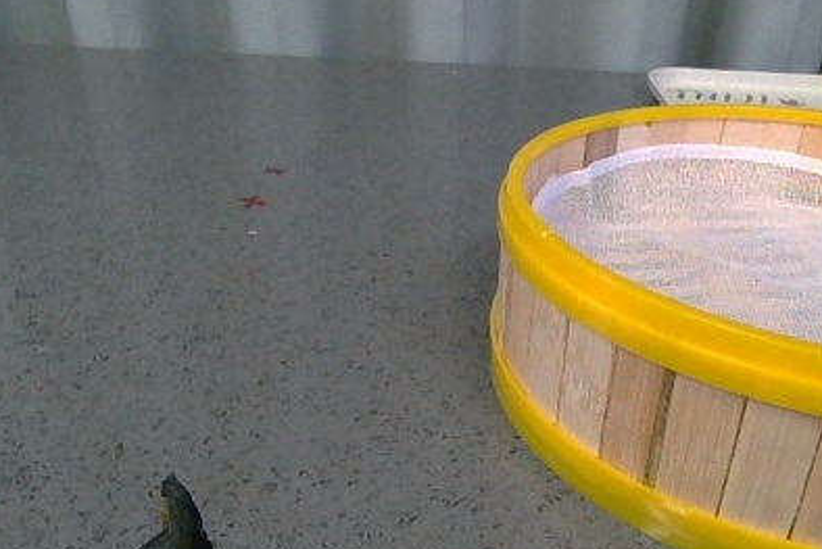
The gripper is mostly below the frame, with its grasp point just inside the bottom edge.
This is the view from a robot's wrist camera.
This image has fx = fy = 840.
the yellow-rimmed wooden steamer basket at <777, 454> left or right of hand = right
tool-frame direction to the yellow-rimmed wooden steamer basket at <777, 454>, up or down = down
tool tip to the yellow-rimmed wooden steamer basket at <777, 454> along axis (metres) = 0.082
